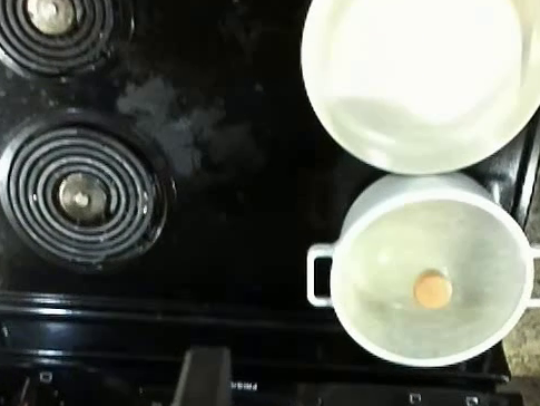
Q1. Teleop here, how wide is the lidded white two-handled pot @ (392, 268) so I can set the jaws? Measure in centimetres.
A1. The true width of the lidded white two-handled pot @ (392, 268) is 24.1 cm.

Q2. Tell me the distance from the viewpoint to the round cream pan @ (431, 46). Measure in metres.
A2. The distance between the lens and the round cream pan @ (431, 46) is 0.970 m.

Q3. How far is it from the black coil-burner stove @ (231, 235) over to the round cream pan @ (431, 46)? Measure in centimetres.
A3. A straight line from the black coil-burner stove @ (231, 235) to the round cream pan @ (431, 46) would be 36.1 cm long.

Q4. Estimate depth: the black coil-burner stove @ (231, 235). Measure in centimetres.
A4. The black coil-burner stove @ (231, 235) has a depth from the camera of 111.9 cm.

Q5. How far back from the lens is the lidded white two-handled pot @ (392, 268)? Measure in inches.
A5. In camera coordinates, the lidded white two-handled pot @ (392, 268) has a depth of 40.0 in.

